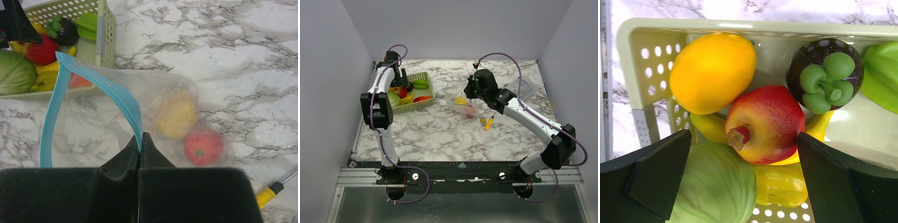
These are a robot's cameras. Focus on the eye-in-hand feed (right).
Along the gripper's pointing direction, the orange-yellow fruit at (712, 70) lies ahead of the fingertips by 4.1cm.
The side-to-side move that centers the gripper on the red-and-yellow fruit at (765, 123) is 1.8cm to the right.
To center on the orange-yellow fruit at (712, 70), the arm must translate left.
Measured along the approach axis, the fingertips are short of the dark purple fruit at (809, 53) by 4.9cm.
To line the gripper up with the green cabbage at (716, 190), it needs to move 1.9cm to the left.
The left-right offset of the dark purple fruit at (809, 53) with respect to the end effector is 5.4cm to the right.
